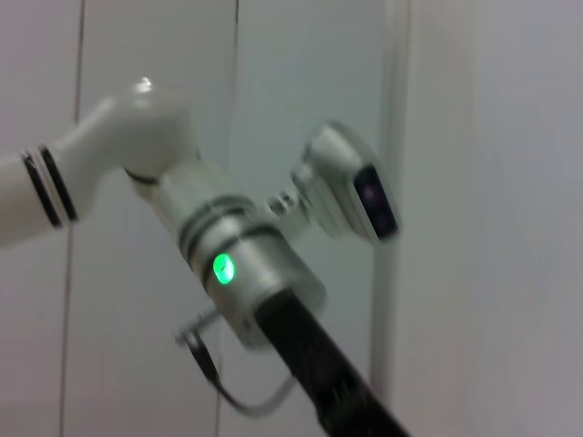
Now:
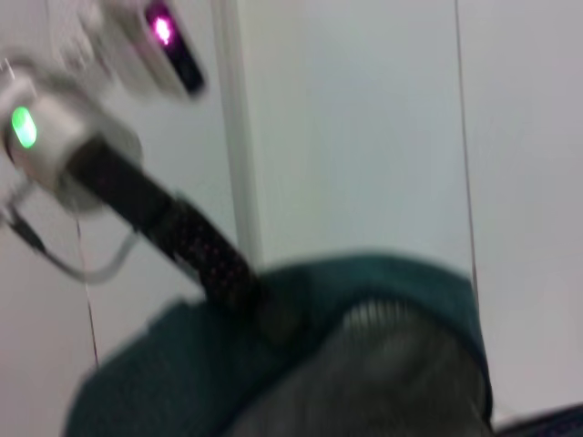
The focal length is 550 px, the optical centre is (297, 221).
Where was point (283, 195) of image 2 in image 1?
[432, 289]
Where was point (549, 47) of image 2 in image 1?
out of view
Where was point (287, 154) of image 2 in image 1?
[442, 248]
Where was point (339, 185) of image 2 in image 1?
[498, 295]
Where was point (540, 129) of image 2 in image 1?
out of view
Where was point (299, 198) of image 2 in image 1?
[449, 297]
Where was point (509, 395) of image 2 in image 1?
out of view
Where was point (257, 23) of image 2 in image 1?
[427, 114]
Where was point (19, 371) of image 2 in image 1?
[153, 414]
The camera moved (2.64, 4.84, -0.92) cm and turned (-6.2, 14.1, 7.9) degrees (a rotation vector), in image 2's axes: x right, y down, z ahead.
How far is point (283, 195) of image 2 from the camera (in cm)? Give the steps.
In image 1: (432, 289)
Lens distortion: small
With the camera's turn undone = (432, 289) rotated by (6.2, -14.1, -7.9) degrees = (298, 219)
Parallax in y = 219 - 195 = 24 px
Pixels from centre = 219 - 221 = -2 px
Depth = (focal length · move down - pixels from centre · move ahead) / parallax = (550 · 4.84 - (-2) · (-0.92)) / 24 = (2662 - 1.84) / 24 = 2660.16 / 24 = 110.8 cm
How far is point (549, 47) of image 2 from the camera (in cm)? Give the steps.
In image 1: out of view, so can't triangulate
Depth by eye ≈ 48.3 cm
